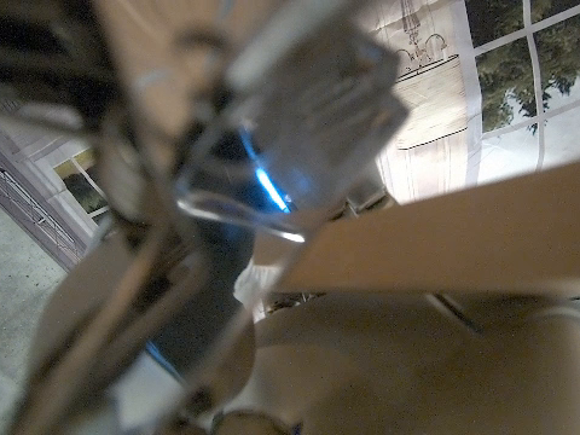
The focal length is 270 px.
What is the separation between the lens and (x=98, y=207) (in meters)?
0.696

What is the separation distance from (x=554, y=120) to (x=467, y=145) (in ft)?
0.433

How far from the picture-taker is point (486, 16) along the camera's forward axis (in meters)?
0.403

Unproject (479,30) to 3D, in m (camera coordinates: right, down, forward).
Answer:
(0.286, -0.258, 0.406)

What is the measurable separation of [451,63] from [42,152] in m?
0.859

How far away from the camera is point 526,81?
1.376ft

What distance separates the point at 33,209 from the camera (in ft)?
2.337

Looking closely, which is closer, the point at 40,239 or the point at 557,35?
the point at 557,35

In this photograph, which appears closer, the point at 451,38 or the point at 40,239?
the point at 451,38

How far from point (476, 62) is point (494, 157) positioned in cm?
15.4

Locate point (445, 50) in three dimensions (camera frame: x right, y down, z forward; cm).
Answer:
(23.9, -23.6, 41.4)

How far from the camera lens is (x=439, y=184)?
1.733 ft

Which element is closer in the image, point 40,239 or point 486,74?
point 486,74

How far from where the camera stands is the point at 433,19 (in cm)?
40.6

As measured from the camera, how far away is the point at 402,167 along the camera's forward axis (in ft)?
1.667

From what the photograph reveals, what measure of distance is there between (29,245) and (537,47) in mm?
1250

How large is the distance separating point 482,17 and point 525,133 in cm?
18.4

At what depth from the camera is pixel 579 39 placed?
1.333 ft

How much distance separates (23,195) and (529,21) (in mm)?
1095

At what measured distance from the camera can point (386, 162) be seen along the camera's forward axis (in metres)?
0.503

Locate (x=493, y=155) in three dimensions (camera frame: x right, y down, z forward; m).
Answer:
(0.359, -0.100, 0.469)
